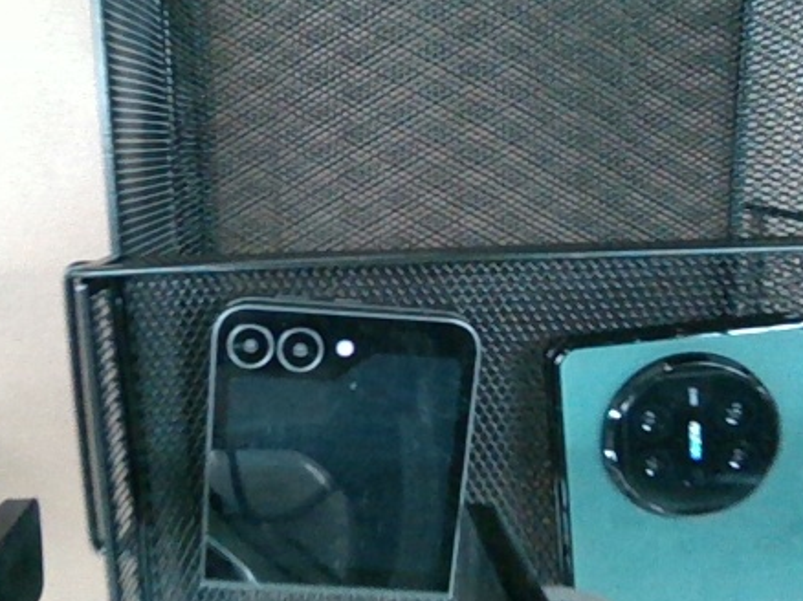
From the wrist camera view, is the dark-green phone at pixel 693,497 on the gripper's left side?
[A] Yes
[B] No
[B]
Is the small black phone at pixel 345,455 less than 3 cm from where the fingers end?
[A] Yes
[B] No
[B]
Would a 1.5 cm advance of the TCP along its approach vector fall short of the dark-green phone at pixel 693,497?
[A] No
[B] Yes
[B]
